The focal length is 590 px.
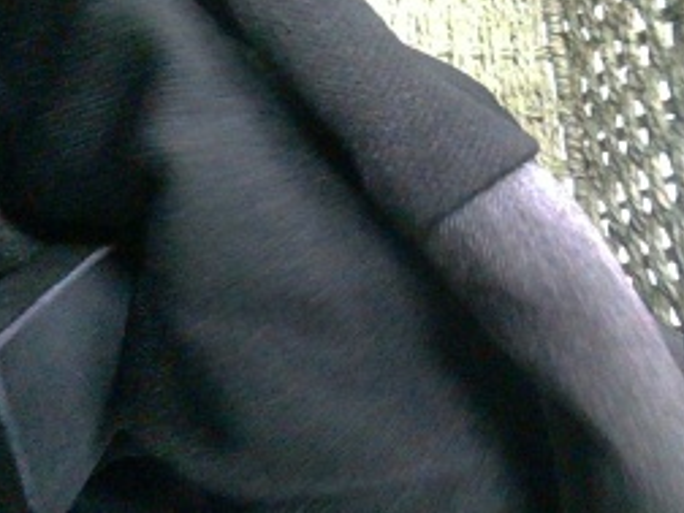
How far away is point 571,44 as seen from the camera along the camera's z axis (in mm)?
204

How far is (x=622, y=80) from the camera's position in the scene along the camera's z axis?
7.02 inches

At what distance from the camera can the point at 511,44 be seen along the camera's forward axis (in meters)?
0.208

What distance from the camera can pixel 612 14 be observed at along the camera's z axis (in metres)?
0.183

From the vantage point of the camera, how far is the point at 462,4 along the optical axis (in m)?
0.209

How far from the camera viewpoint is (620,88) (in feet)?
0.591

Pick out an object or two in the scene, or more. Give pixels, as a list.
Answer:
- dark garment (259, 272)

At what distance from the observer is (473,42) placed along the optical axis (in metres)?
0.207
